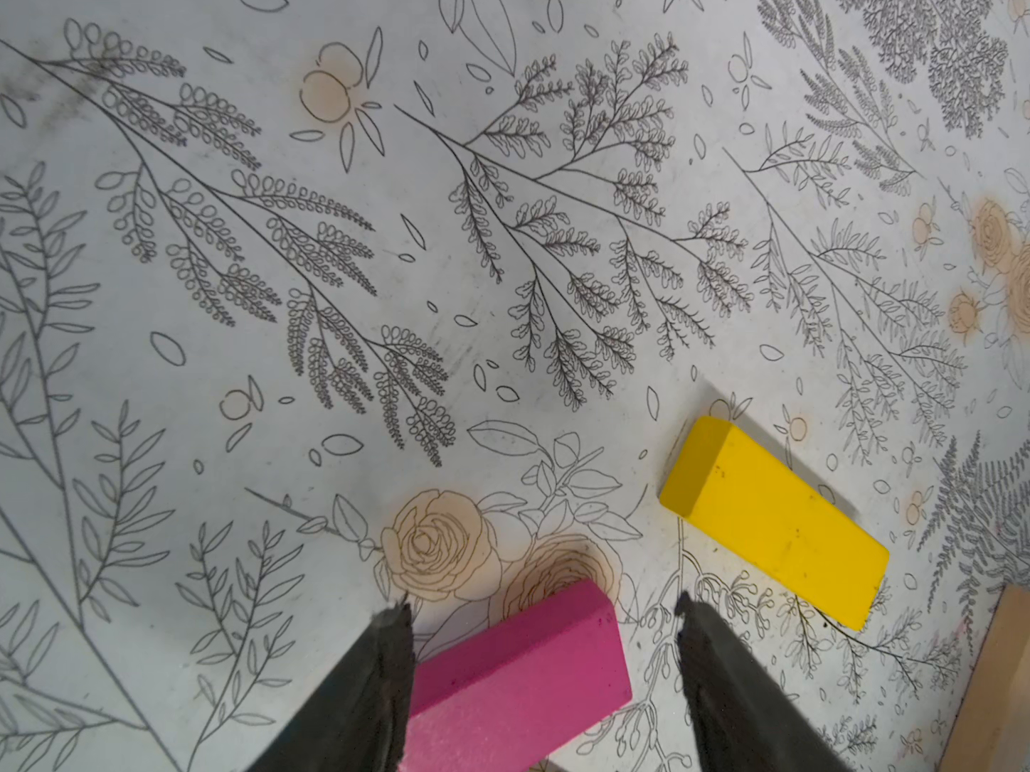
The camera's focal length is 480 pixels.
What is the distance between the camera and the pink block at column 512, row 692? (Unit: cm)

11.7 cm

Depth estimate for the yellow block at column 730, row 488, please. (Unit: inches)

5.5 in

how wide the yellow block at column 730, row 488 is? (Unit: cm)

2.9 cm

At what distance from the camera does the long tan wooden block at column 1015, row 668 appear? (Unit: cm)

20.9 cm

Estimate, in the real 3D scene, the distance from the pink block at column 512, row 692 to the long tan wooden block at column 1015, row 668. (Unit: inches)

9.4 in

